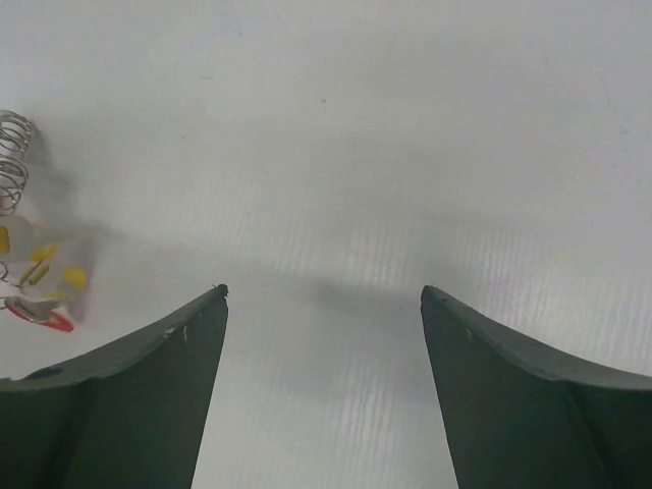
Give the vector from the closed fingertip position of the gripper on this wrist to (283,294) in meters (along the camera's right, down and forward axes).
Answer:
(-0.025, 0.010, 0.094)

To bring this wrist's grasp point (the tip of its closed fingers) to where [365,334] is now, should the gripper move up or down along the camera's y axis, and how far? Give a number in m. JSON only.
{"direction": "down", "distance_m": 0.032}

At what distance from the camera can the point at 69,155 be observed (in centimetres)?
29.1

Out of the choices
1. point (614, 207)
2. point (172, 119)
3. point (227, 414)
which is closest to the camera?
point (614, 207)

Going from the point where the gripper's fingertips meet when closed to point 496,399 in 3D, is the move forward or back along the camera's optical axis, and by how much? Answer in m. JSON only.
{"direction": "back", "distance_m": 0.064}

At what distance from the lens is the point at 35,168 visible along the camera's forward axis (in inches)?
11.74

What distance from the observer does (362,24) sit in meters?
0.242

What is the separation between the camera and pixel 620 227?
0.662ft

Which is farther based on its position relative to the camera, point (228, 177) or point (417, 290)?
point (228, 177)

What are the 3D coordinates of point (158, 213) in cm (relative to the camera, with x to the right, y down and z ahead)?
(-11.5, -2.5, 26.9)

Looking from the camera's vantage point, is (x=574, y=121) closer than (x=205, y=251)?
Yes

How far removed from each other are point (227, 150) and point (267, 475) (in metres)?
0.205

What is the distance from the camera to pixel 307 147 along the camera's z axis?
24.6 cm

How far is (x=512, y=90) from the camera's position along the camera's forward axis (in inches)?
8.60

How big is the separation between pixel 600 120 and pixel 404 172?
0.104 m

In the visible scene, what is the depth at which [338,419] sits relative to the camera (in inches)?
9.10

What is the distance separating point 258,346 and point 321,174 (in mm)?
113

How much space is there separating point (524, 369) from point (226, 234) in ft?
0.691

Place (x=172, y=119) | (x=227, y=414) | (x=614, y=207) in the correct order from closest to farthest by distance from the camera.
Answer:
(x=614, y=207) → (x=227, y=414) → (x=172, y=119)

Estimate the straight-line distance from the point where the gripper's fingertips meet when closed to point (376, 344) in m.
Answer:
0.092

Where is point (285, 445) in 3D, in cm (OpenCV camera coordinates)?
(-2.5, 11.8, 23.8)

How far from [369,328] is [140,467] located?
16.2 cm

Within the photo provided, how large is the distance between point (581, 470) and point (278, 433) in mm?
206

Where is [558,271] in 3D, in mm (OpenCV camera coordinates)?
(122, 11, 207)

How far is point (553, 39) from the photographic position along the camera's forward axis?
0.705 feet

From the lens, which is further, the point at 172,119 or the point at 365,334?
the point at 172,119

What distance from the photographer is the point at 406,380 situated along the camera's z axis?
0.731 feet
